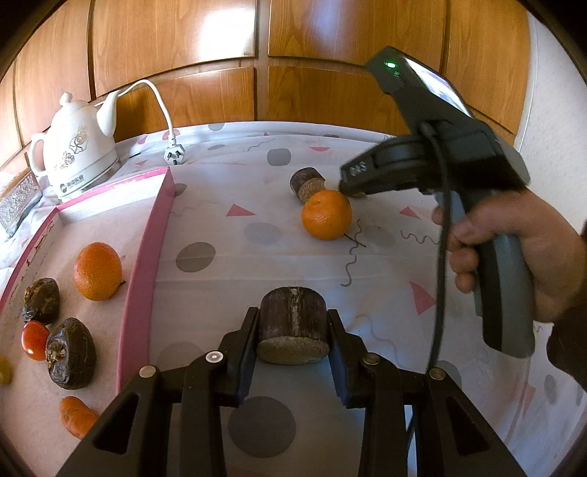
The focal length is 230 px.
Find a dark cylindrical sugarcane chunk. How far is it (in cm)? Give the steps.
Pixel: (292, 313)
Edges: (258, 326), (328, 326)
Size in the image = 328 - 258 = 70 px
Actual size ≈ 3.1 cm
Distance = focal length × actual size / size in the image = 230 × 3.1 / 70 = 10.2 cm
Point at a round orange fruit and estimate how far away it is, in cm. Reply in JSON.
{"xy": [327, 216], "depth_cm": 16.2}
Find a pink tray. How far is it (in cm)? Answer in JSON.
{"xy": [125, 214], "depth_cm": 18.8}
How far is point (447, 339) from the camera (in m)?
0.115
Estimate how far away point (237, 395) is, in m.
0.061
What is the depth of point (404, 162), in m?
0.103
